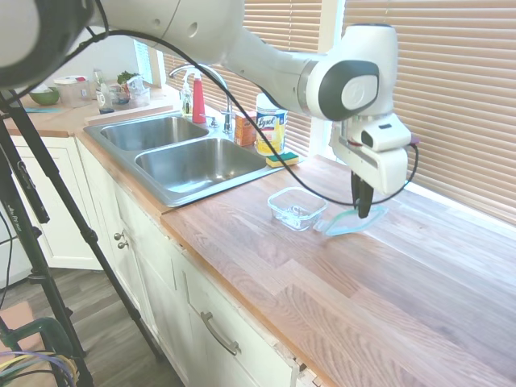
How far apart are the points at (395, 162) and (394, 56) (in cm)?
15.6
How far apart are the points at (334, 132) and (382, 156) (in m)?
0.174
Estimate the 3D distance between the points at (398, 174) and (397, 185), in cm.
1.9
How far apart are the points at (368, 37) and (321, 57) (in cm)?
7.1
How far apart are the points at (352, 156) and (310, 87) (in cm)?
20.1
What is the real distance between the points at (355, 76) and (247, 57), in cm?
15.7
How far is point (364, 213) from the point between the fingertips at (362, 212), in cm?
1.0
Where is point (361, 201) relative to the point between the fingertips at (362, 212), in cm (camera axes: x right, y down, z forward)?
-1.2, -2.2, -3.2
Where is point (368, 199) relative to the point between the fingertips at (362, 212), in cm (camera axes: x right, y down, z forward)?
0.0, -2.7, -3.3
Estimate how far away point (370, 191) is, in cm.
60.8
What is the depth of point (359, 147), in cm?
55.3
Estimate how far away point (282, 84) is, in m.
0.501
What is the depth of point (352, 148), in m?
0.598
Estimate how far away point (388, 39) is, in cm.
45.7
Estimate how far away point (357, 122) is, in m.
0.521
